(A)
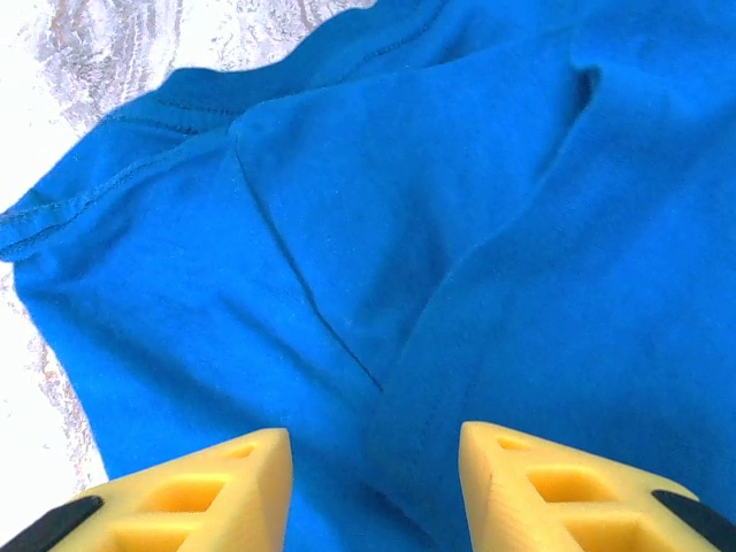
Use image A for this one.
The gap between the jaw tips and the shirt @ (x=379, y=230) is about 62 millimetres.
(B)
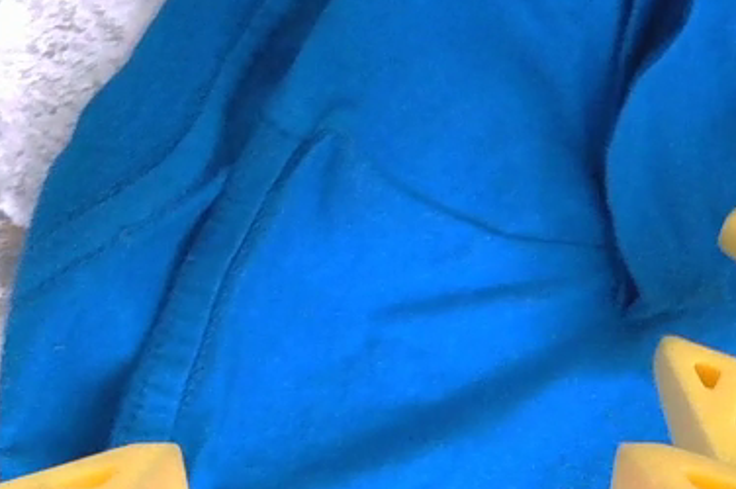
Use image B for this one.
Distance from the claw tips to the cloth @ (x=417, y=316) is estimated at 84 millimetres.
